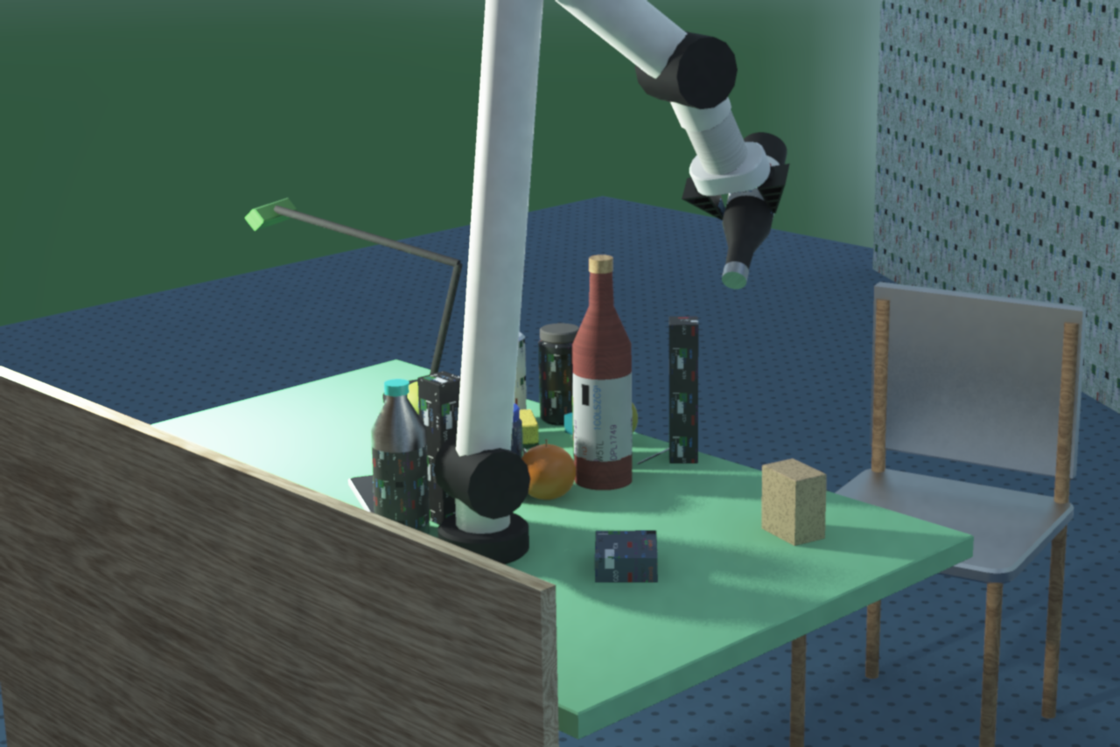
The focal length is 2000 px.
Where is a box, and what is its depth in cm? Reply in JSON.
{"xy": [794, 501], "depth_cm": 238.7}
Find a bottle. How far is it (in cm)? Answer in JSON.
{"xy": [400, 460], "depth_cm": 240.5}
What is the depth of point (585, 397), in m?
2.57
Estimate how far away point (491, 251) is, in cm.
227.9
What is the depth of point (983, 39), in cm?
653.4
